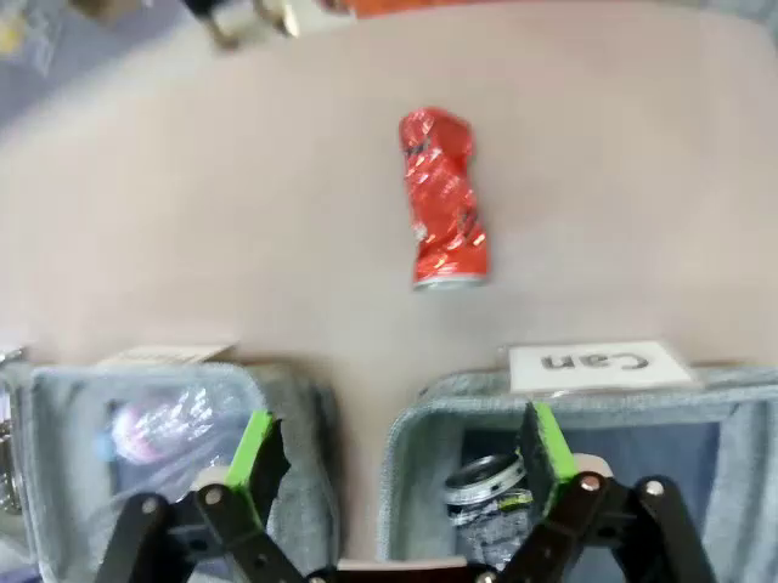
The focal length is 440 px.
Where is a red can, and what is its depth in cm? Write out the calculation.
Position in the image: (444, 201)
Opposite edges: (409, 199), (474, 192)
Size in the image = √((474 - 409)² + (199 - 192)²) = 65 px
True size ≈ 4.5 cm
Distance from the camera = focal length · true size / size in the image = 440 · 4.5 / 65 = 30.5 cm
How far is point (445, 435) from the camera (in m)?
0.29
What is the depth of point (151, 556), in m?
0.07
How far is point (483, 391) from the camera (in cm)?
24.0
